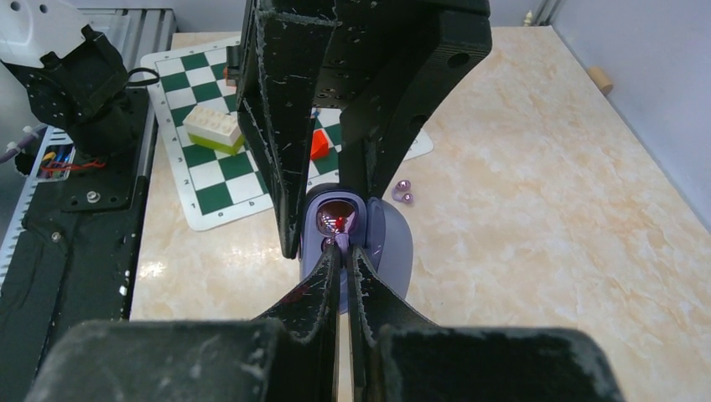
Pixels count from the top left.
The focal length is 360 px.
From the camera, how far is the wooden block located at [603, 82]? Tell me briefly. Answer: Depth: 24.6 inches.
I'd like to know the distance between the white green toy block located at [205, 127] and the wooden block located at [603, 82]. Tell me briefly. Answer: Looks like 25.7 inches.
